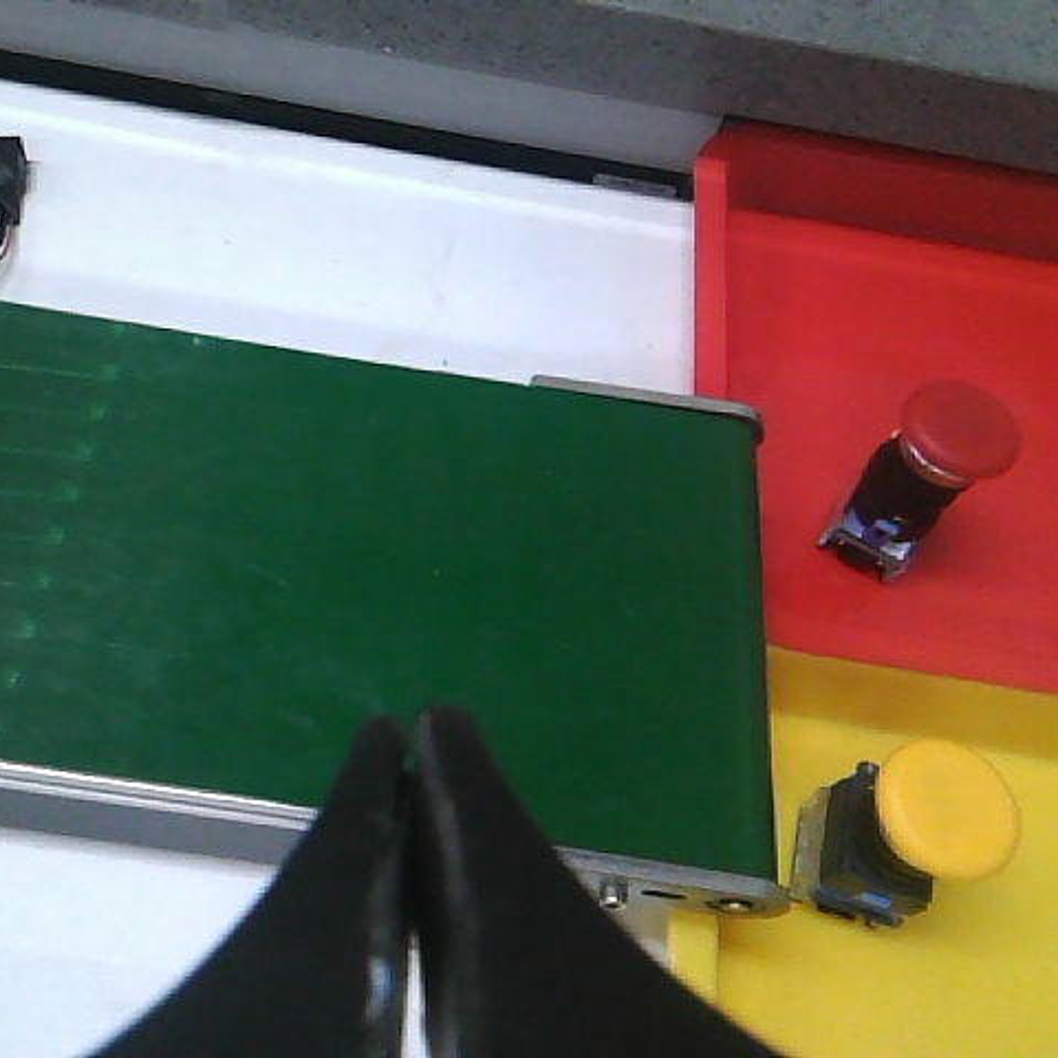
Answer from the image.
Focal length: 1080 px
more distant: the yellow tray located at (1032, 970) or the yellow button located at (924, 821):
the yellow tray
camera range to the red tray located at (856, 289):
48.9 centimeters
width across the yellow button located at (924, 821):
3.7 centimeters
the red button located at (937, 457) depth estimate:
35.5 centimeters
